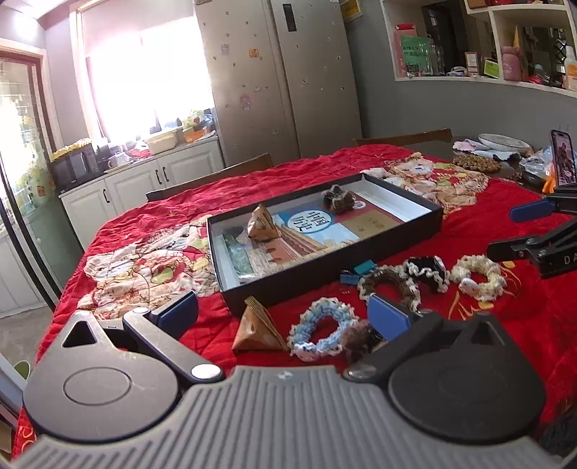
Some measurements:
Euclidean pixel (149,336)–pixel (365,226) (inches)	15
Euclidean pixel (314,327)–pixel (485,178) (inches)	21
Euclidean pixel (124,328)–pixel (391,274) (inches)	11
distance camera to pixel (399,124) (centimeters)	140
